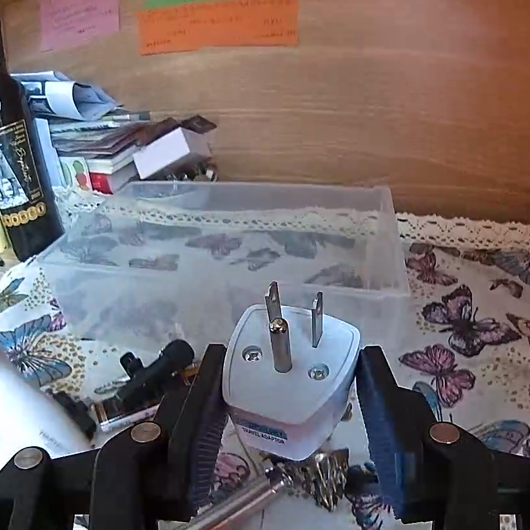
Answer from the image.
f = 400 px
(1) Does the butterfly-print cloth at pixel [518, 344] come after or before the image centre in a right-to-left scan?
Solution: before
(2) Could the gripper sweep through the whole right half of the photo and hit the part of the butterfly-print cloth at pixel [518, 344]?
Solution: yes
